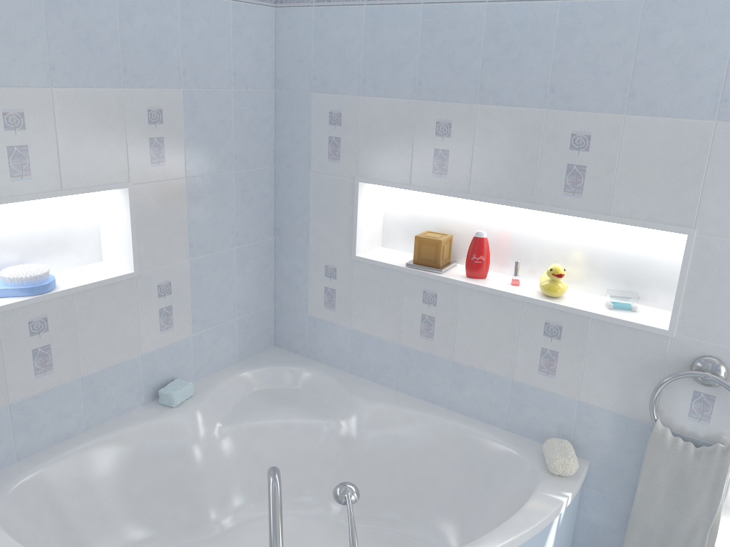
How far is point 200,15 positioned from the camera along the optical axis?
236 centimetres

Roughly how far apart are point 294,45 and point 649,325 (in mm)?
1762

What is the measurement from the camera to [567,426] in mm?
2314

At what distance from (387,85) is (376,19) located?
0.25m

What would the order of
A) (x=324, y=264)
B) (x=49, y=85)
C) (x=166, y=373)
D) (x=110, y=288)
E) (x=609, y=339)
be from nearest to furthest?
(x=49, y=85) < (x=609, y=339) < (x=110, y=288) < (x=166, y=373) < (x=324, y=264)

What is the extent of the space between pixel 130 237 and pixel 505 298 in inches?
55.1

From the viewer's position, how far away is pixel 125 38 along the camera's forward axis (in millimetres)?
2136

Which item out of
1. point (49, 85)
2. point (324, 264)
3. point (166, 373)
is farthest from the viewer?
point (324, 264)

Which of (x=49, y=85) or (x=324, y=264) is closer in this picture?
(x=49, y=85)

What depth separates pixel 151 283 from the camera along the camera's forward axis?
7.99 feet

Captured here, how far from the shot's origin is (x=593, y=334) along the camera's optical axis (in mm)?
2180

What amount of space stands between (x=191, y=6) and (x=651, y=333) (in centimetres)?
198

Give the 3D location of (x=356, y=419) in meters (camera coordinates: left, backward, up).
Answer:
(0.03, -2.61, -0.61)

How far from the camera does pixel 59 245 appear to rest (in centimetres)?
230

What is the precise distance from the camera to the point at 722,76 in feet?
5.90

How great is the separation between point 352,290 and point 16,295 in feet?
4.23

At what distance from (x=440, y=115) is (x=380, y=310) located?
2.80 ft

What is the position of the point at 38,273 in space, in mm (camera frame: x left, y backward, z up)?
(1079, -2092, 1)

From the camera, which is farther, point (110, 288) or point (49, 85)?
point (110, 288)

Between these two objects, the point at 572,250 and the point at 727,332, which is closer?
the point at 727,332

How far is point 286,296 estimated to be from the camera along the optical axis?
9.85 feet

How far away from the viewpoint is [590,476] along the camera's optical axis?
2305mm

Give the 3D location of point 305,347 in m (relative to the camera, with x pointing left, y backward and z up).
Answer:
(0.28, -3.01, -0.35)
